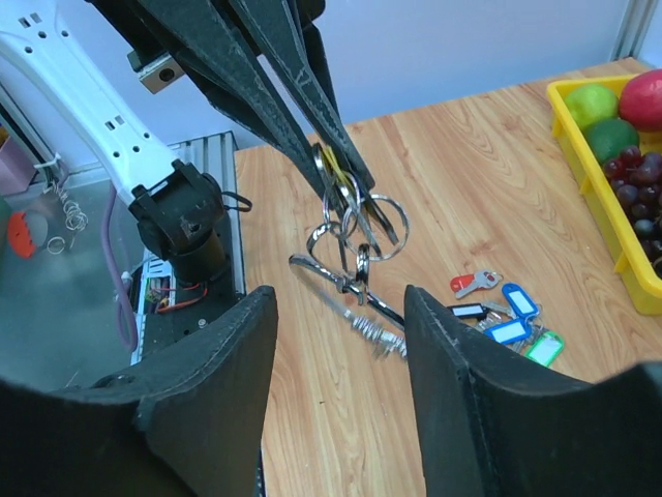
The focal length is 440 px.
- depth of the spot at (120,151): 42.4 centimeters.
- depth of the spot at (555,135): 62.7 centimeters.
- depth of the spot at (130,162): 42.7 centimeters.
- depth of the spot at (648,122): 54.8 centimeters.
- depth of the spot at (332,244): 56.2 centimeters.
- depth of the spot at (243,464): 10.1 centimeters.
